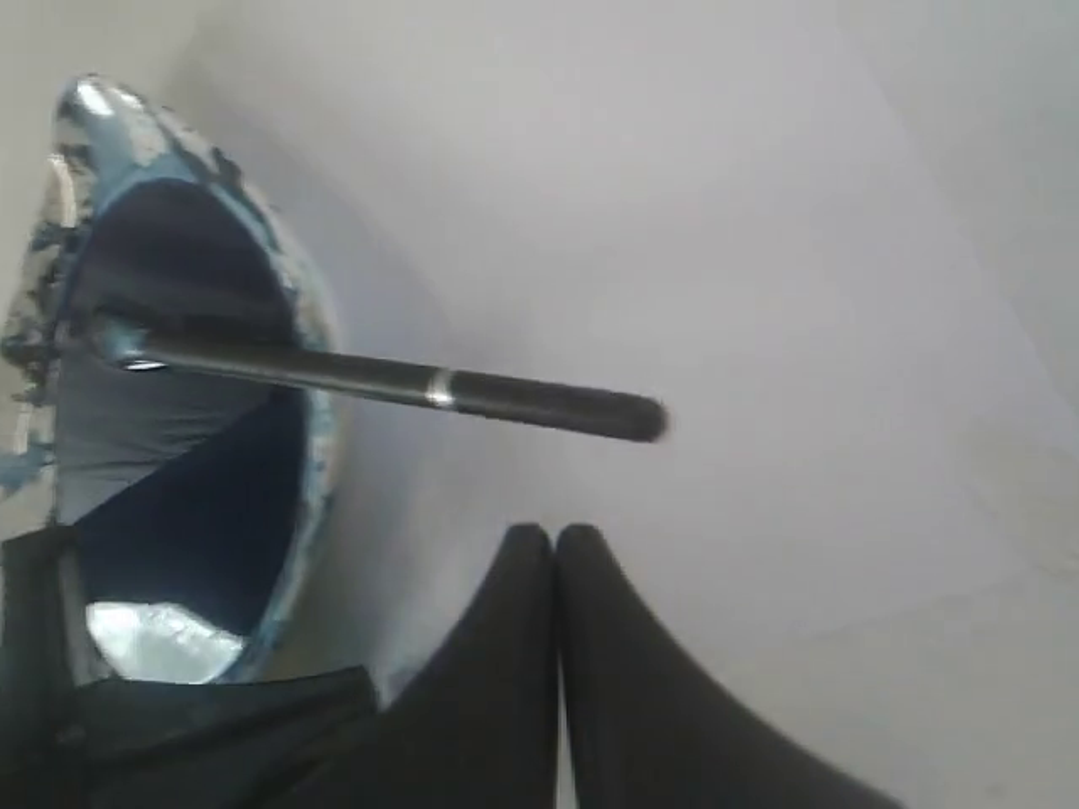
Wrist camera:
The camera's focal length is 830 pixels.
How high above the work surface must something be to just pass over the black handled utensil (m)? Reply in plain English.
Its top is 0.056 m up.
